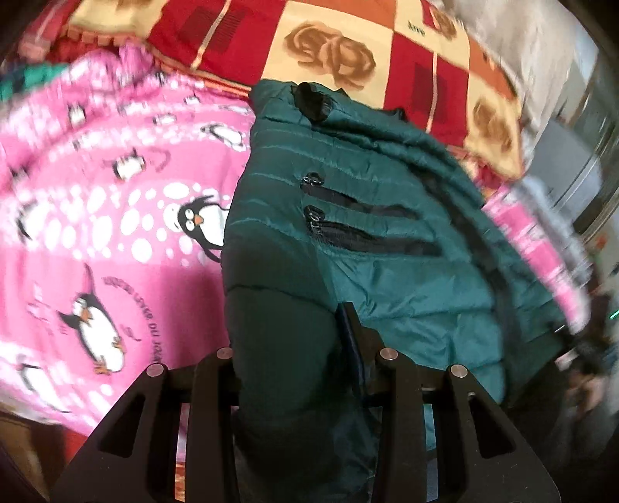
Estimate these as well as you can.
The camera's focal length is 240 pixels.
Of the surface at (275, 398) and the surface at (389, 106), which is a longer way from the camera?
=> surface at (389, 106)
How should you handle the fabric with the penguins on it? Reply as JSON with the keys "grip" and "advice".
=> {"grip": "gentle pinch on a fold", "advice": "Lift it slowly so the cloth doesn't snag or drag other items along."}
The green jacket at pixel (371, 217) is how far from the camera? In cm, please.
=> 17.7
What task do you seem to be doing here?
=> Handling or sorting clothes and fabrics
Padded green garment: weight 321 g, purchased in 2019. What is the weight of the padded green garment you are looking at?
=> 321 g
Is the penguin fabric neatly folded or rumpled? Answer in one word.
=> Rumpled
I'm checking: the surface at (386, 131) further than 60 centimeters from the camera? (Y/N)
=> N
